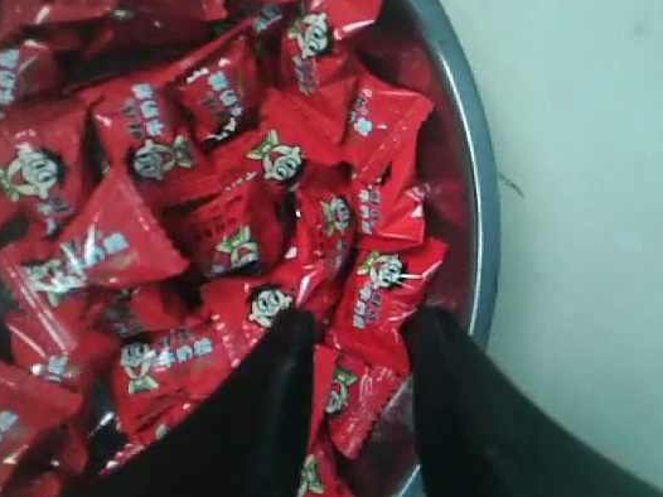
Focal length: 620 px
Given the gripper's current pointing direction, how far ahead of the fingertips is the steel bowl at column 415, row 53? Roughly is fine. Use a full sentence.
Only counting the approach direction, the steel bowl at column 415, row 53 is forward of the fingertip plane by 0.07 metres.

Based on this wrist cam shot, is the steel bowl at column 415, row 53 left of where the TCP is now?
No

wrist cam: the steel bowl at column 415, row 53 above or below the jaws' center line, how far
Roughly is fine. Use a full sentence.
The gripper's vertical error to the steel bowl at column 415, row 53, expressed in its own frame, is 0.05 metres up.

